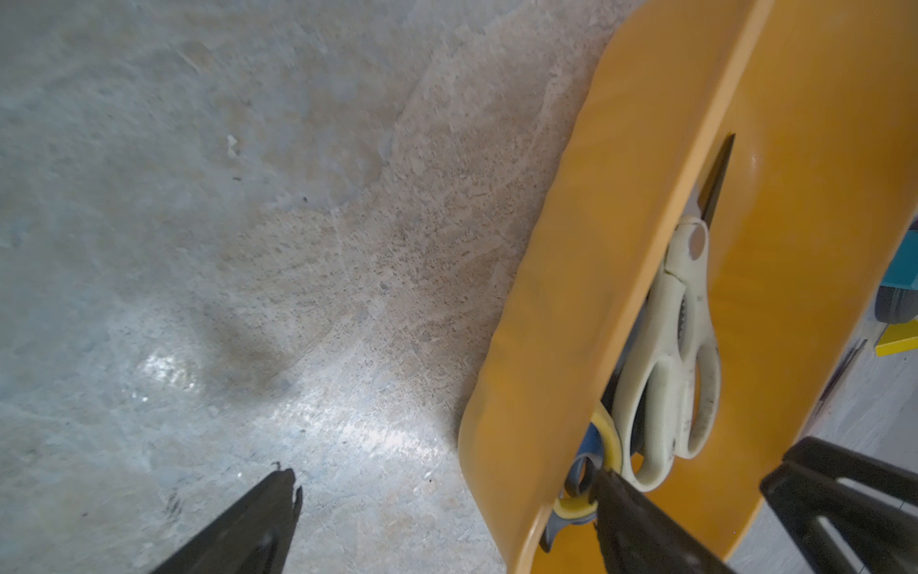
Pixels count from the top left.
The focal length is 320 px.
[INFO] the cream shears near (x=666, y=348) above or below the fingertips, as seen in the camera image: above
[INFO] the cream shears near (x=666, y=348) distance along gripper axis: 5.5cm
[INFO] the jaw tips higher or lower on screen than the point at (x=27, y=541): higher
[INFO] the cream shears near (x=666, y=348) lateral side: right
